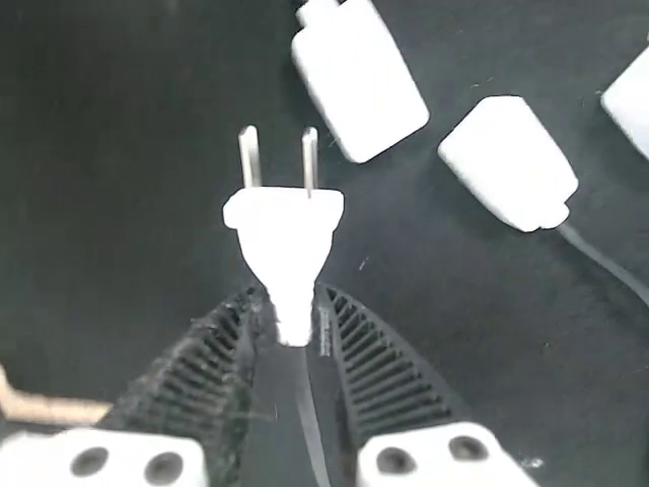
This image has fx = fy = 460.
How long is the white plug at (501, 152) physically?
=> I'd put the white plug at (501, 152) at 57 millimeters.
